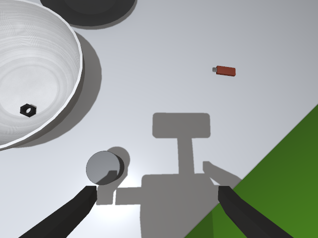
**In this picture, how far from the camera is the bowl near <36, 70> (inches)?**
Its depth is about 10.5 inches.

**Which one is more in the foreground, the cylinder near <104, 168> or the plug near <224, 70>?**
Looks like the cylinder.

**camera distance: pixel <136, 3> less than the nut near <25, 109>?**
No.

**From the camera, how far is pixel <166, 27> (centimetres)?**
Around 32.2 centimetres.

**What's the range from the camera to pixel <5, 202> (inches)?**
8.5 inches from the camera.

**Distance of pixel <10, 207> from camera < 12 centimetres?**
No.

